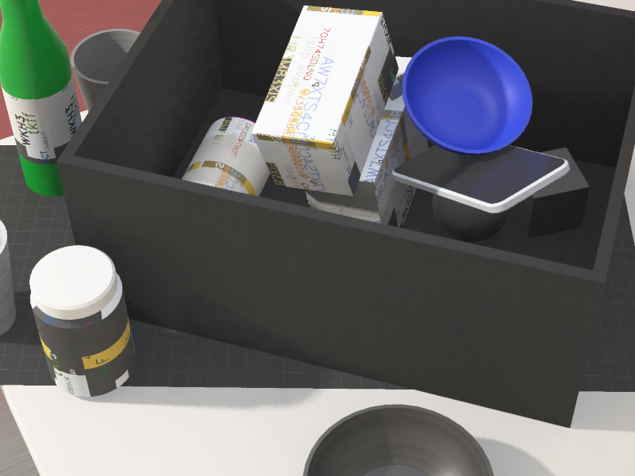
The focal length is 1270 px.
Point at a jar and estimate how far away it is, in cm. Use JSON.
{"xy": [82, 320], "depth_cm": 92.2}
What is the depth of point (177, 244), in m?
0.953
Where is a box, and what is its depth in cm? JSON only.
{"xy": [327, 100], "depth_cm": 96.1}
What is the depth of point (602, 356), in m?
1.012
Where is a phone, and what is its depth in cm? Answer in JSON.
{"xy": [482, 175], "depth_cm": 96.9}
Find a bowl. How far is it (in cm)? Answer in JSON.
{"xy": [467, 95], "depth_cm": 103.8}
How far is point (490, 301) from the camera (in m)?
0.890
